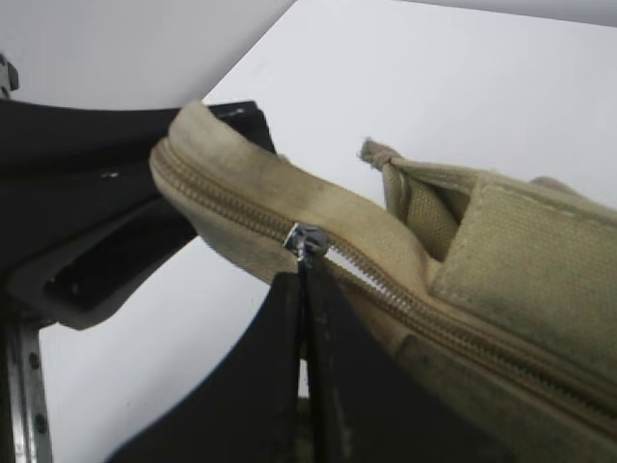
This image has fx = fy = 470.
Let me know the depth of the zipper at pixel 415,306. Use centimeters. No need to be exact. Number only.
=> 12
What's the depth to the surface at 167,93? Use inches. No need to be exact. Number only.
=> 23
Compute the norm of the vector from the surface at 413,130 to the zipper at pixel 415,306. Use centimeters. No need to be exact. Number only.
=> 29
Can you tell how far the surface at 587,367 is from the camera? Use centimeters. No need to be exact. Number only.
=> 11
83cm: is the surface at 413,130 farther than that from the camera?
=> No.
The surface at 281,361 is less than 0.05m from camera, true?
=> No.
